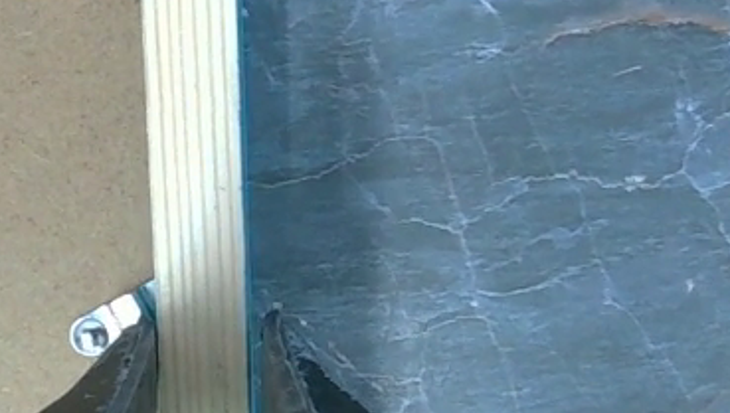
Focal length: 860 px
From the camera's point of view, is the surface at column 663, row 56 more than 400 millimetres away? True or false? -> false
Give me the range from the camera to the surface at column 370, row 40. Give it in mm. Reply in plain English. -> The depth is 157 millimetres.
Camera-to-surface at column 293, row 129 range in mm? Reply in plain English. -> The depth is 157 millimetres.
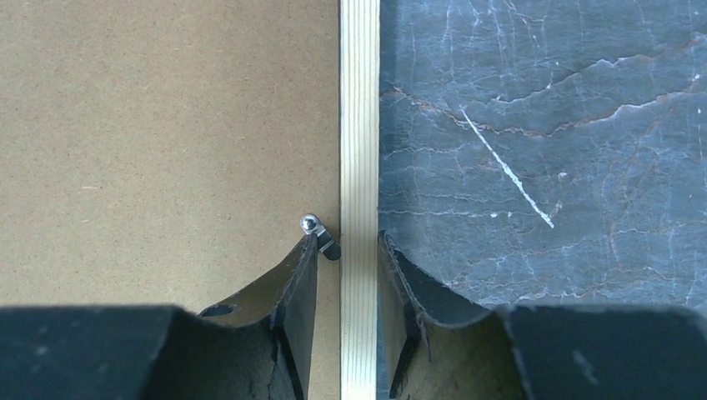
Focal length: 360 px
From the camera's point of view, is the surface at column 624, row 247 more than 76 millimetres away? True or false? -> true
Give me the range from the camera to the surface at column 413, row 87. Give it in mm. Reply in plain English. -> The depth is 154 millimetres.
Camera-to-surface at column 473, row 259 range in mm? Reply in plain English. -> The depth is 164 millimetres.
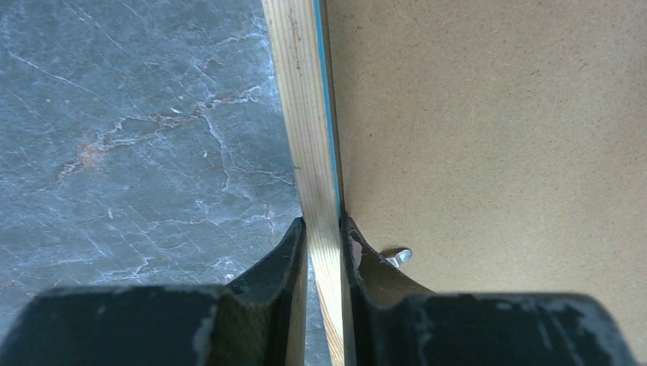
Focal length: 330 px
From the camera's point of view, is the surface at column 195, row 69 more than 50 millimetres away? True or false? -> true
Give me the range from the camera to the surface at column 73, row 104. Give it in mm. Reply in plain English. -> The depth is 133 millimetres.
Camera-to-surface at column 58, row 110 range in mm? Reply in plain English. -> The depth is 135 millimetres.
